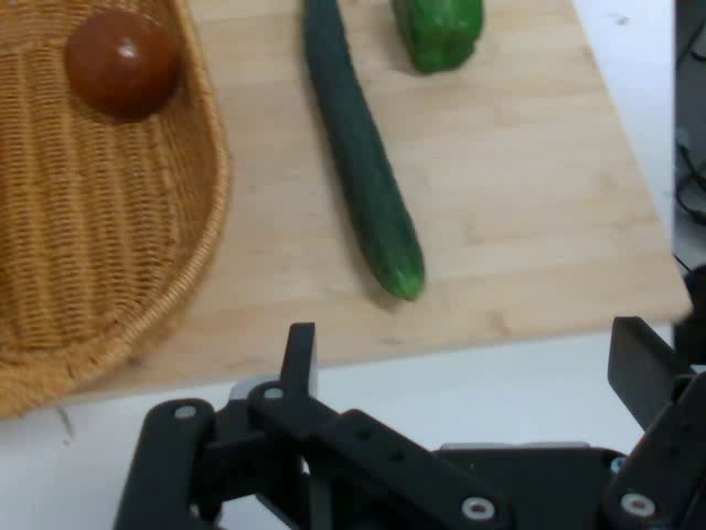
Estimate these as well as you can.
Between the dark red-brown fruit at x=121, y=63 and point x=654, y=506, the distance is 45.6 cm.
The actual distance between point x=435, y=226 and point x=59, y=167 is close to 28.0 cm.
Behind point x=654, y=506, at a greater camera distance, sits point x=53, y=218, by 38.4 cm.
The distance from the camera to the dark red-brown fruit at x=121, y=63 is 46.4 cm.
The estimated distance from point x=83, y=242 to point x=53, y=218 is 3.0 cm.
